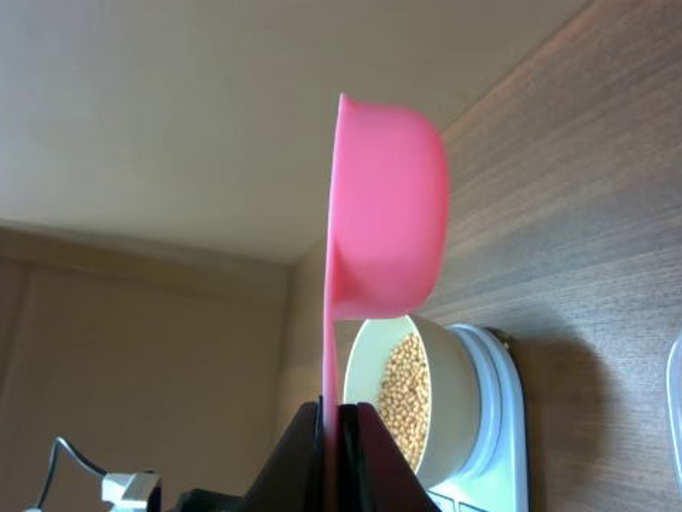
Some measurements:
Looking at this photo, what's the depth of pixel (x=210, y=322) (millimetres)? The depth is 1127 mm.
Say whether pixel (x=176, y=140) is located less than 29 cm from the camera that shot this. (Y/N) N
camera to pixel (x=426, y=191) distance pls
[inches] Estimated at 4.5 in.
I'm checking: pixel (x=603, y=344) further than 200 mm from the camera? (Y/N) Y
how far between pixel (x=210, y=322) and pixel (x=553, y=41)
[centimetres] About 94.2 cm apart.
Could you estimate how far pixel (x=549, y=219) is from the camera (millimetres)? That's 398 mm.
